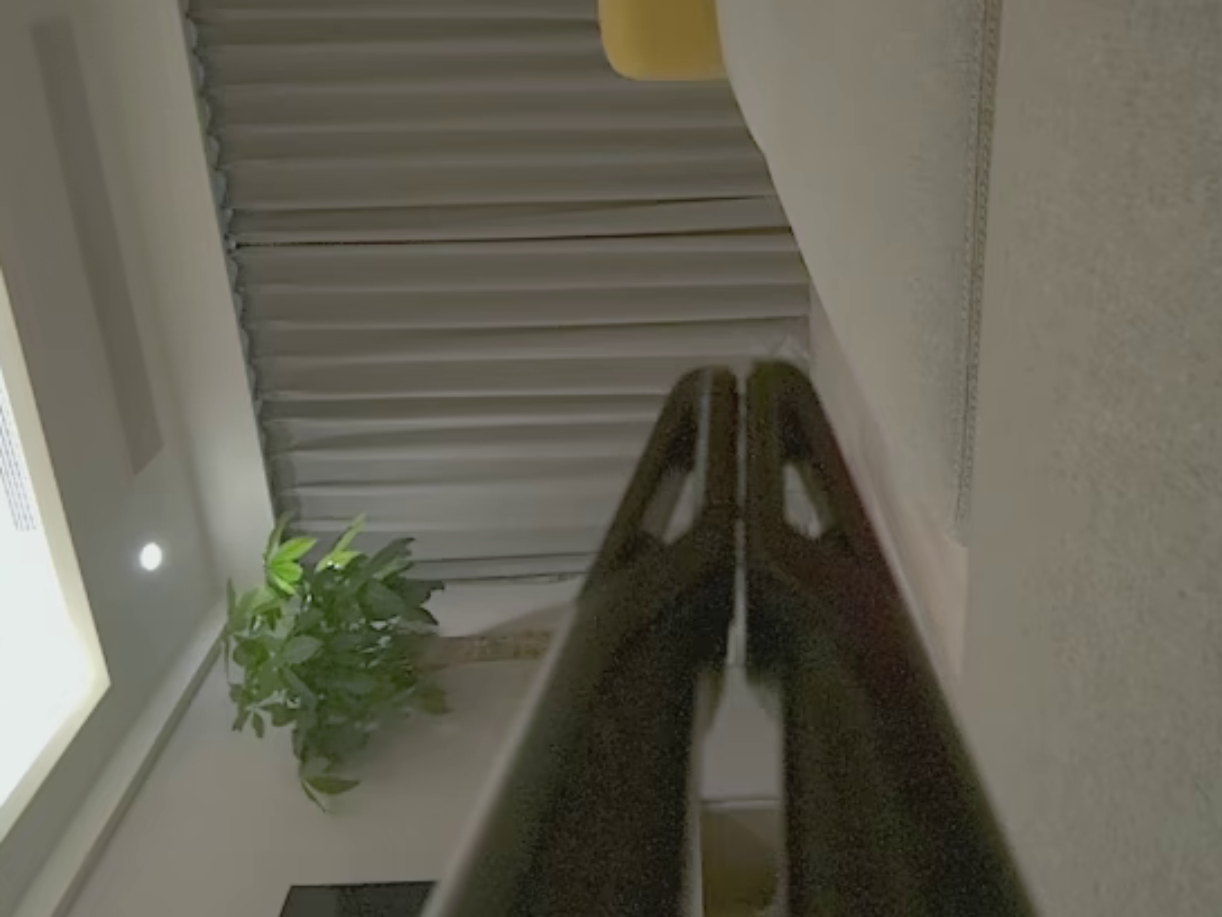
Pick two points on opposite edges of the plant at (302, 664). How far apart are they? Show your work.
True span ≈ 58.0 cm
Endpoints: (229, 671), (421, 655)
Span in the image = √((421 − 229)² + (671 − 655)²) = 193 px
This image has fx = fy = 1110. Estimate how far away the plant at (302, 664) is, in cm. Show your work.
Distance from the camera = focal length × true span / span in the image = 1110 × 58.0 / 193 = 333.6 cm
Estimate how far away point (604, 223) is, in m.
3.860
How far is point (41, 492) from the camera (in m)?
3.147
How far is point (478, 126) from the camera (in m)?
3.728
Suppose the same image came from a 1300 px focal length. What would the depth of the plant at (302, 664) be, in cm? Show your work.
Distance from the camera = focal length × true span / span in the image = 1300 × 58.0 / 193 = 390.7 cm
